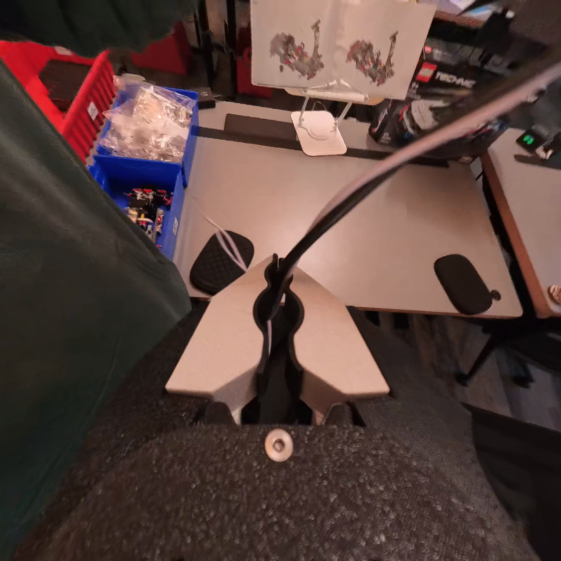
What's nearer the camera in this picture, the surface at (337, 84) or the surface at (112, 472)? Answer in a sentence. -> Of the surface at (337, 84) and the surface at (112, 472), nearest the camera position is the surface at (112, 472).
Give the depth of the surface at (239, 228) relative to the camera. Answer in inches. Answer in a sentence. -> As far as I can tell, the surface at (239, 228) is 26.9 inches from the camera.
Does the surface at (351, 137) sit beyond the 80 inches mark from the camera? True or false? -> False.
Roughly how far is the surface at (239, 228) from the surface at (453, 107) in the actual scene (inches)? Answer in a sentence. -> Going straight from the surface at (239, 228) to the surface at (453, 107) covers 30.8 inches.
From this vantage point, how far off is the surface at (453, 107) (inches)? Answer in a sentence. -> The distance between the lens and the surface at (453, 107) is 29.5 inches.
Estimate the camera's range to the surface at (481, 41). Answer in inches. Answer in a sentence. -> The photo places the surface at (481, 41) at a depth of 26.6 inches.
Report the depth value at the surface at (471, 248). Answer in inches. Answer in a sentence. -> Along the camera's viewing axis, the surface at (471, 248) is 30.1 inches out.
